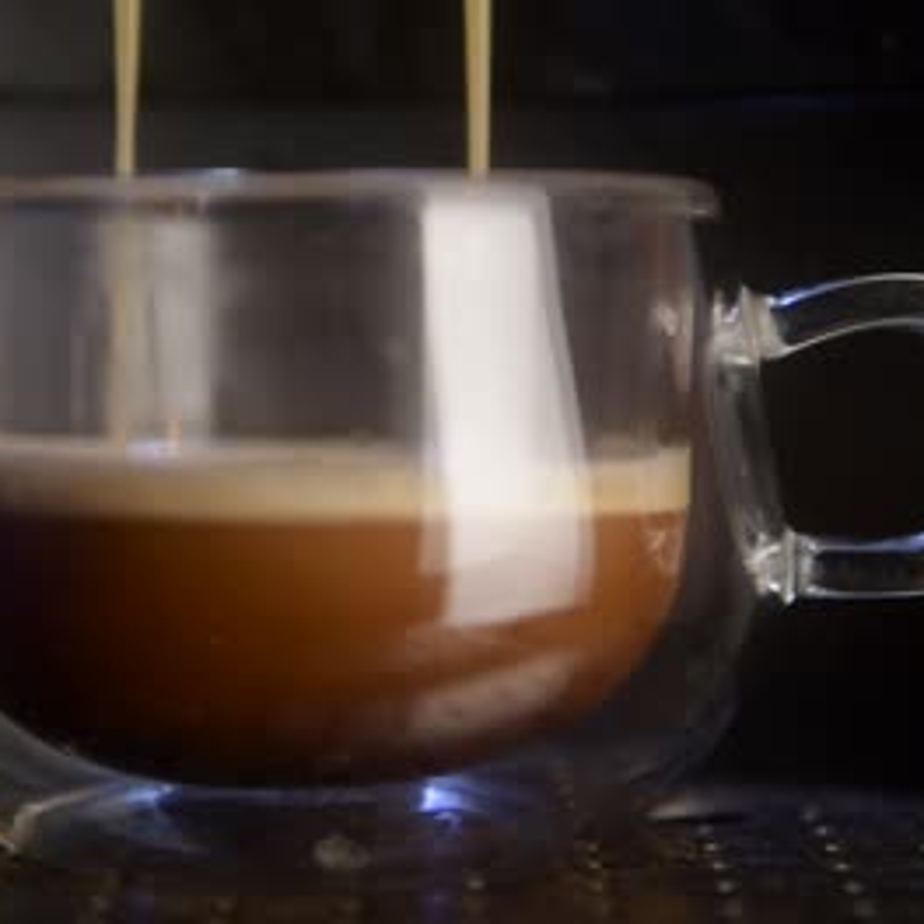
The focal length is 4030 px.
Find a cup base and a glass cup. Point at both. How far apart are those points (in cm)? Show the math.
Cup base: at (309, 834), depth ≈ 35.1 cm
Glass cup: at (341, 509), depth ≈ 33.1 cm
Gap in the image plane ≈ 2.9 cm
Depth gap = 35.1 - 33.1 = 2.0 cm
Distance = √(gap in the image plane² + depth gap²) = √(2.9² + 2.0²) = 3.5 cm
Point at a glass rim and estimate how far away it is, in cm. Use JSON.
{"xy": [299, 190], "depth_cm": 33.4}
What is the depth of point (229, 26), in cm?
39.9
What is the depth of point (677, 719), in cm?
36.6
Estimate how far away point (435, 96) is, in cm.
40.0
